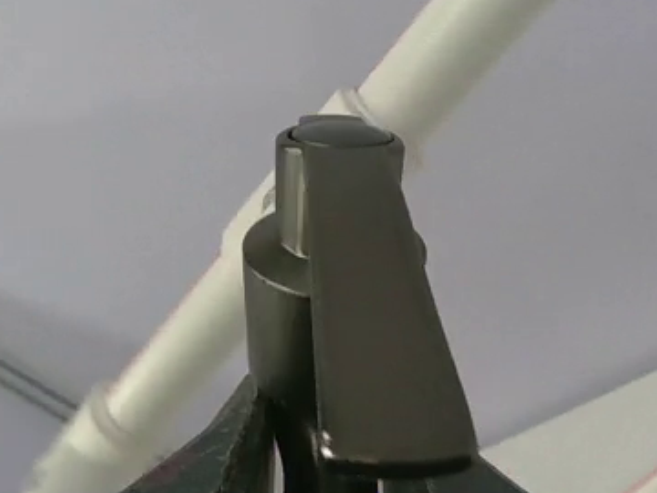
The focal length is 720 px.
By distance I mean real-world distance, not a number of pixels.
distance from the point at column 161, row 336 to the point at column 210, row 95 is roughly 365mm
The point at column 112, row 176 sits 678mm from the camera.
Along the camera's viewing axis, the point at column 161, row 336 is 258mm out.
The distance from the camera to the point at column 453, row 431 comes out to 75mm.
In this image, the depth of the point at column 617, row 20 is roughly 457mm.
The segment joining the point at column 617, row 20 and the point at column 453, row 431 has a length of 449mm.
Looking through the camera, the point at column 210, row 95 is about 587mm away.
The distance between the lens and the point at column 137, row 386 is 259mm.
